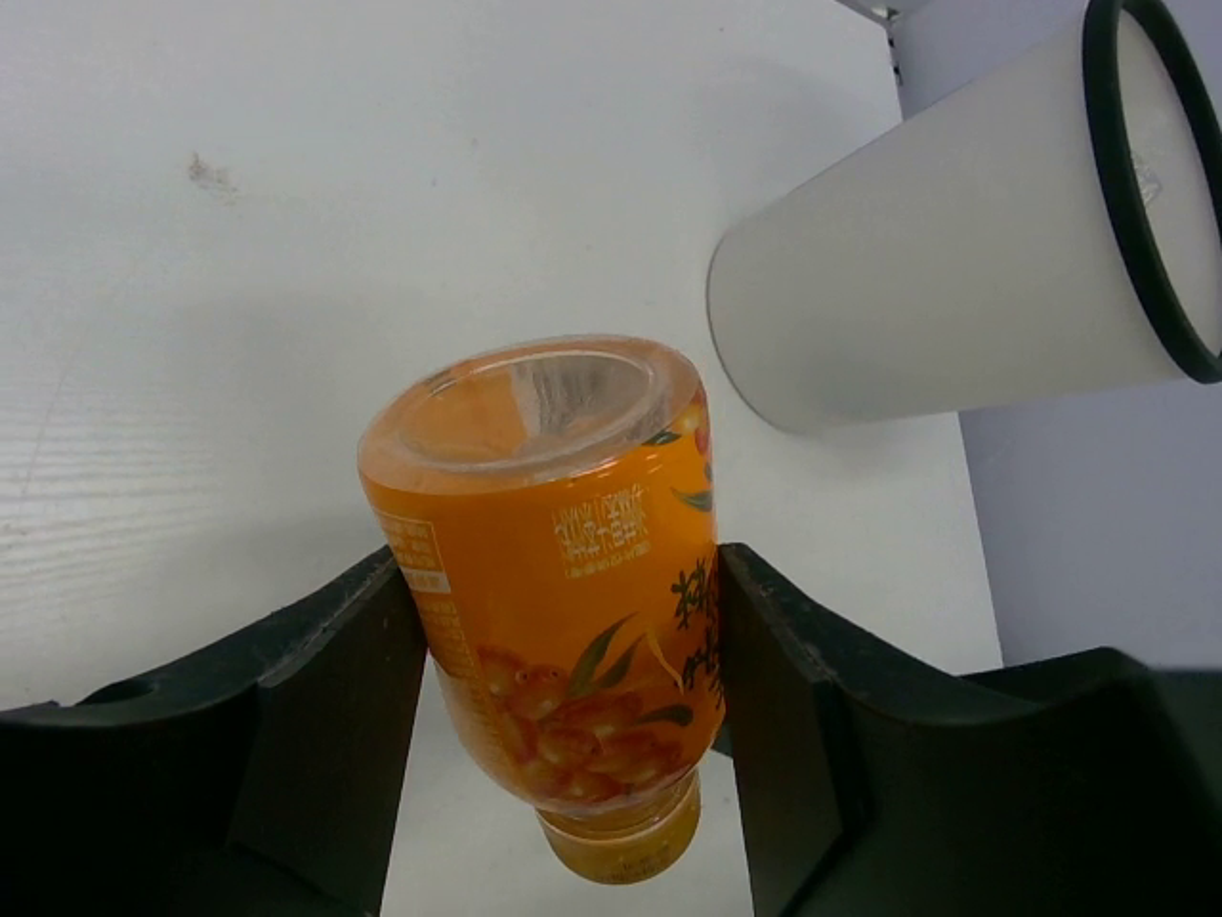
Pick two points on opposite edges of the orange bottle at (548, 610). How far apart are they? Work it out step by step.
Real size ~ 11.7 cm
Edge pixels: (525, 346), (571, 870)
Size in pixels = sqrt((571 - 525)**2 + (870 - 346)**2) = 526 px
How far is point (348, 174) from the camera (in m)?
0.35
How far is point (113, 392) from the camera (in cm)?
27.7
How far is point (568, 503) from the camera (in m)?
0.11
